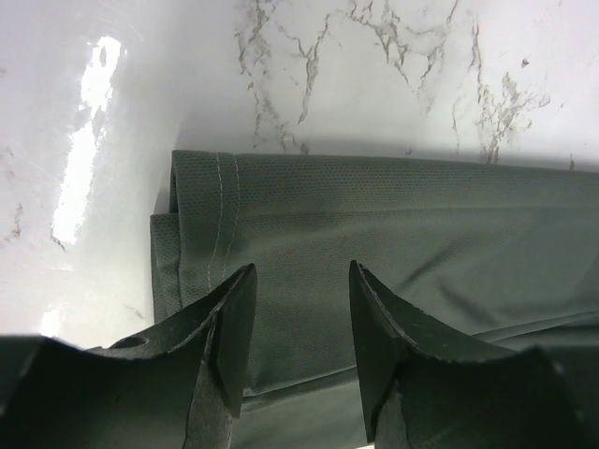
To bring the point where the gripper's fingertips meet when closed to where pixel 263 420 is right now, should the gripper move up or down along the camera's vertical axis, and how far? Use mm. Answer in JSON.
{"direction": "down", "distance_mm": 94}

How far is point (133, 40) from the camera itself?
112 mm

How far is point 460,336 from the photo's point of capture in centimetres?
7.9

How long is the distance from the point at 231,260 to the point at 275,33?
0.284ft

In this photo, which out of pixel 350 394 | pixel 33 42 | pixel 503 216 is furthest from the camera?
pixel 350 394

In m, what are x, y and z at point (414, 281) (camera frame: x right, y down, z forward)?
(0.060, 0.030, 0.200)

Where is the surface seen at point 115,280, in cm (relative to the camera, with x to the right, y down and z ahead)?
(-7.7, 2.2, 14.9)

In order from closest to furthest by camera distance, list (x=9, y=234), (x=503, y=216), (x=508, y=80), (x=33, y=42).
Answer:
(x=33, y=42), (x=9, y=234), (x=508, y=80), (x=503, y=216)

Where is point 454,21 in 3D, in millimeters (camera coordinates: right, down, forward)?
(58, -79, 140)

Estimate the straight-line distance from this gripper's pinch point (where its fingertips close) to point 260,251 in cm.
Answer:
2.0

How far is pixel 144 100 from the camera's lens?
0.12m

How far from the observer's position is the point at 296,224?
15.3 centimetres

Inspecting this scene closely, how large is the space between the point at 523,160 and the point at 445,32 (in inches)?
3.31

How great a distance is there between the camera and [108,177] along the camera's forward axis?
0.423ft

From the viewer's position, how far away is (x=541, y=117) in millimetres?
176

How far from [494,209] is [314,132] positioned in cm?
10.7

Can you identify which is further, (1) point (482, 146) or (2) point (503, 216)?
(2) point (503, 216)

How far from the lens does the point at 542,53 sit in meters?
0.16

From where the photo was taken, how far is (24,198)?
12.4cm

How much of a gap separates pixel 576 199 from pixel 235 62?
198 millimetres

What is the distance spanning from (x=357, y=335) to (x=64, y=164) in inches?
4.54

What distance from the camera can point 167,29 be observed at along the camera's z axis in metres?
0.11

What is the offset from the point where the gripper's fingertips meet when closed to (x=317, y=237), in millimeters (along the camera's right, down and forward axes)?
(7, -14, 14)

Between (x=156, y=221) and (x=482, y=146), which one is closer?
(x=156, y=221)

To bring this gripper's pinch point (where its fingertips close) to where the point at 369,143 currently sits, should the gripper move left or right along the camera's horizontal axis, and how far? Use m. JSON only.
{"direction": "right", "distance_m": 0.029}

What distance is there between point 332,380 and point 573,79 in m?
0.19

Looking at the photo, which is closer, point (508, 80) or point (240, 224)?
point (240, 224)
